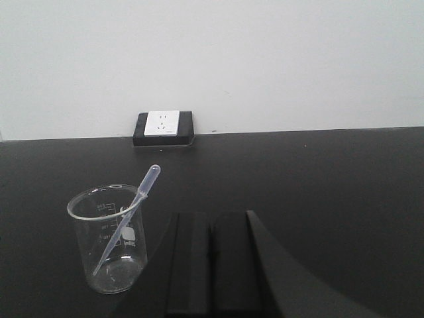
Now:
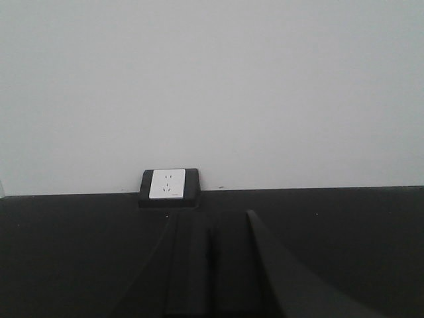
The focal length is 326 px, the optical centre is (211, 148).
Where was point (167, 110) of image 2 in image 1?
[162, 50]
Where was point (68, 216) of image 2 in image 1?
[65, 151]
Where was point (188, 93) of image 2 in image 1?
[183, 32]
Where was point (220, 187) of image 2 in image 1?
[214, 131]
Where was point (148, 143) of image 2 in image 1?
[143, 84]
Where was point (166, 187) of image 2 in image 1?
[161, 126]
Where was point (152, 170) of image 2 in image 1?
[147, 112]
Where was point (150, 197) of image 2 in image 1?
[145, 134]
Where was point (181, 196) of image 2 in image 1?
[175, 133]
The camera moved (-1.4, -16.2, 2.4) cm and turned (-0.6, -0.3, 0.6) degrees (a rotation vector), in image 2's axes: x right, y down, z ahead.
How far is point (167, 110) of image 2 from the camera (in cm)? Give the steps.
Same point in image 1: (162, 50)
Lens distortion: small
Without the rotation = (162, 50) rotated by (0.6, 0.3, -0.6) degrees = (163, 47)
Disparity in y = 47 − 110 = -63 px
Pixels from centre = 47 − 148 = -101 px
Depth = (focal length × move down − pixels from centre × move ahead) ÷ disparity = (326 × (-16.2) − (-101) × 2.4) ÷ (-63) = (-5281.2 − (-242.4)) ÷ (-63) = -5038.8 ÷ (-63) = 80.0 cm
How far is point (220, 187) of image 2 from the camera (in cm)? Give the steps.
Same point in image 1: (214, 131)
Lens distortion: small
Without the rotation = (214, 131) rotated by (0.6, 0.3, -0.6) degrees = (216, 128)
Disparity in y = 128 − 187 = -59 px
Pixels from centre = 128 − 148 = -20 px
Depth = (focal length × move down − pixels from centre × move ahead) ÷ disparity = (326 × (-16.2) − (-20) × 2.4) ÷ (-59) = (-5281.2 − (-48)) ÷ (-59) = -5233.2 ÷ (-59) = 88.7 cm
